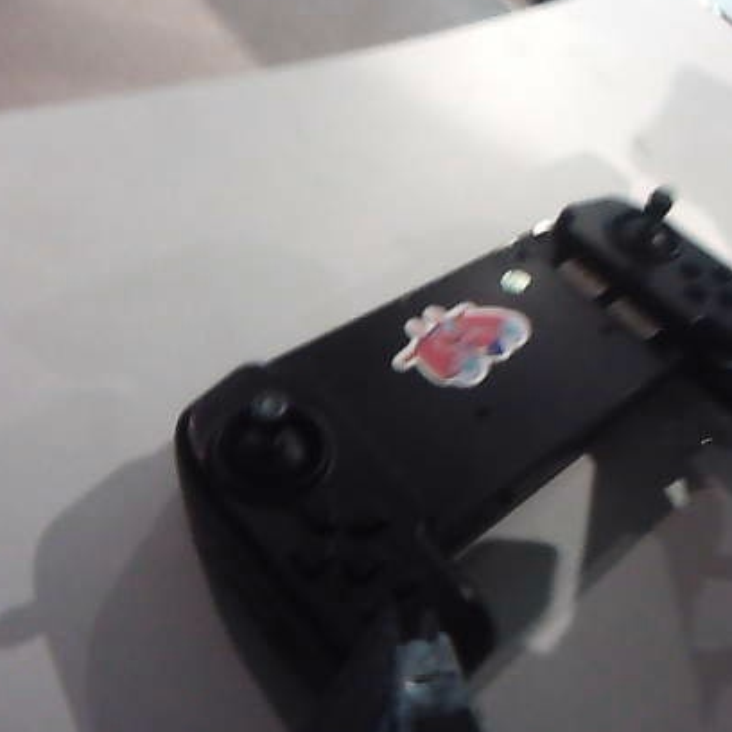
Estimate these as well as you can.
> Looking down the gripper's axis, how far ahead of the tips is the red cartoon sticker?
17.5 cm
